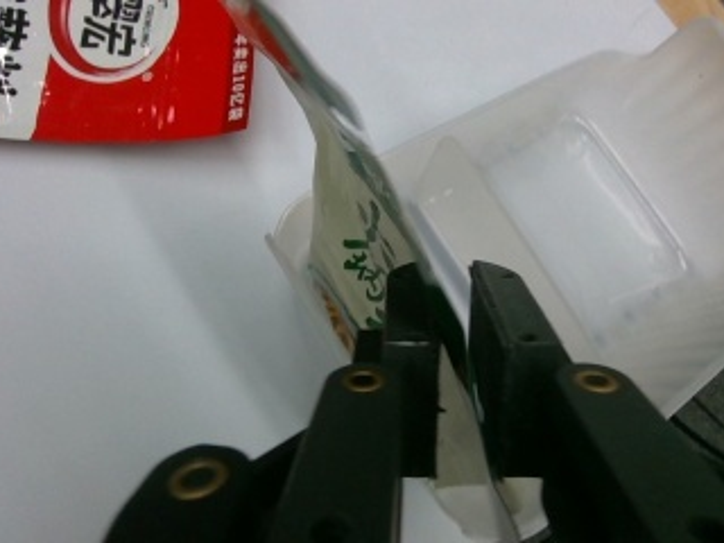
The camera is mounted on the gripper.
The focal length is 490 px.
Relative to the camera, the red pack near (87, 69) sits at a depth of 0.26 metres.
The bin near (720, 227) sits 0.26 metres from the camera.
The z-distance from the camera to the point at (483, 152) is 0.28 metres.
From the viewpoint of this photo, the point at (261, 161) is 0.26 metres away.
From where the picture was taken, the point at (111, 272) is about 0.24 metres away.
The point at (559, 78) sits 0.25 metres from the camera.
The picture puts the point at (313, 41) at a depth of 0.29 metres.
